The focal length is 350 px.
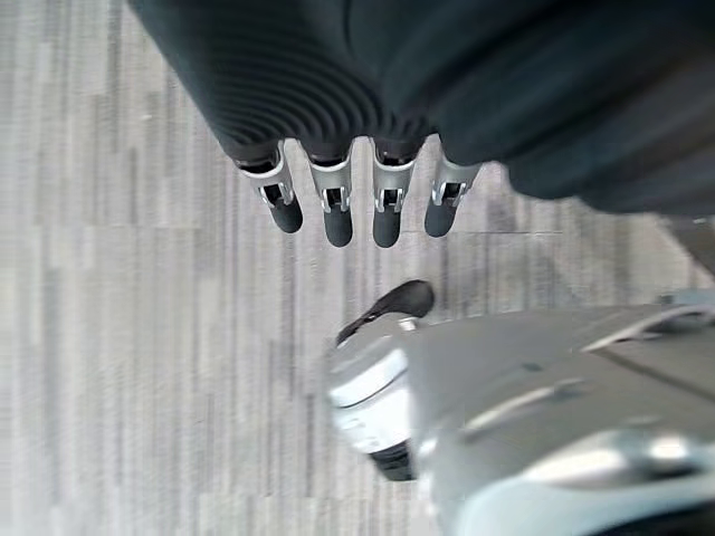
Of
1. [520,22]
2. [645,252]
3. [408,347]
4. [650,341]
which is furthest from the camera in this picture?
[645,252]

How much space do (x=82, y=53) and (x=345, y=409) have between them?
747 millimetres

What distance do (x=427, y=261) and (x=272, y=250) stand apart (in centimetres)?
25.7

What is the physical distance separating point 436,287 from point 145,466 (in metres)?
0.582

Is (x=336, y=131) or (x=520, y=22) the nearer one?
(x=520, y=22)

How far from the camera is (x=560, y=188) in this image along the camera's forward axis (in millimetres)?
67

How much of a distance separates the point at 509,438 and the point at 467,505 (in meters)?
0.017

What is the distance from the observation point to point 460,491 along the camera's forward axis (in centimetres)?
7.9

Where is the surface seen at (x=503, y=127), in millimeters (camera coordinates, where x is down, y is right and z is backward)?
(-28, 24, -61)

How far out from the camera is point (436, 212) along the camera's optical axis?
0.162 m

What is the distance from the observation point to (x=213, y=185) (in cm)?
58.3

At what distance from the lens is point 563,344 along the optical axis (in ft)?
0.332

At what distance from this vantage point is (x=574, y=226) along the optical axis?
1.758 feet

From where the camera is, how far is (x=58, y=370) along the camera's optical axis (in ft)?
1.989

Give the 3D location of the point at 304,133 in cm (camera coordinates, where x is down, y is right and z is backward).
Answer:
(-4.0, -1.6, -9.0)

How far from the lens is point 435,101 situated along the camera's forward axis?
0.064 meters

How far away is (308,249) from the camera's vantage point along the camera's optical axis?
58.0 cm

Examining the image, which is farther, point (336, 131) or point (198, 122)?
point (198, 122)

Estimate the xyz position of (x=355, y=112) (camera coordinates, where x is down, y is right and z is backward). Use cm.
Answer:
(-4.0, -0.2, -8.0)

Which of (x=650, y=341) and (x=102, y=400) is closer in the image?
(x=650, y=341)

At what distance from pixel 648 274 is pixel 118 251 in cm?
84.9

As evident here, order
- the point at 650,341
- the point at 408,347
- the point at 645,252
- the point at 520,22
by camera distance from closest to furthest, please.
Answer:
1. the point at 520,22
2. the point at 650,341
3. the point at 408,347
4. the point at 645,252

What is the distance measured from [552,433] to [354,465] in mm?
589
